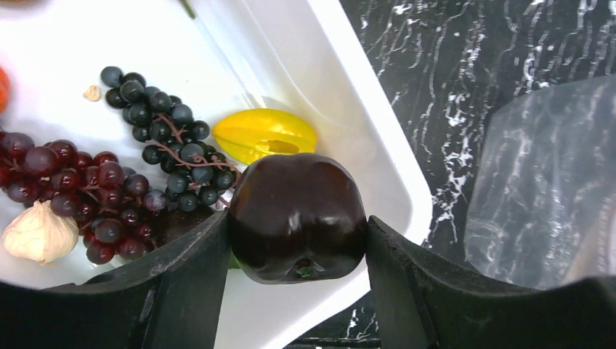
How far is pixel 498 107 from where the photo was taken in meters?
0.413

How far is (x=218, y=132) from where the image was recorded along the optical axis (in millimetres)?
284

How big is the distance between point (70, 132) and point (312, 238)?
0.269m

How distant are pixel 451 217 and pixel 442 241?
35 millimetres

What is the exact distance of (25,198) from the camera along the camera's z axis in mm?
245

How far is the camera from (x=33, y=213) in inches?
9.57

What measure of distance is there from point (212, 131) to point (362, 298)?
289mm

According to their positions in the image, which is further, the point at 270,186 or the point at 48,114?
the point at 48,114

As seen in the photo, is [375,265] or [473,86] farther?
[473,86]

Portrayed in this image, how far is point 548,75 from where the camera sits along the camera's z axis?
1.393 ft

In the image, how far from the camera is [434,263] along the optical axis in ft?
0.276

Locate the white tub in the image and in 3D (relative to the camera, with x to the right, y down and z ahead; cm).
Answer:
(363, 123), at (4.3, -3.7, 22.0)

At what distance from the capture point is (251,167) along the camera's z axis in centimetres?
13.9

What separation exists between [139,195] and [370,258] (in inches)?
8.79

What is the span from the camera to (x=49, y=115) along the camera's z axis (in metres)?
0.271

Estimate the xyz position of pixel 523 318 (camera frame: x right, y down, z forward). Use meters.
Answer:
(0.033, 0.021, 0.046)

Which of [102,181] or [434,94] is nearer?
[102,181]

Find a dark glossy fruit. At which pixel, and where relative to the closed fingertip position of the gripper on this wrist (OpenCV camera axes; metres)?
[298,211], offset (0.001, -0.005, -0.025)

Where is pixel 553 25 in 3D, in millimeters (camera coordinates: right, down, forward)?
(333, -201, 410)
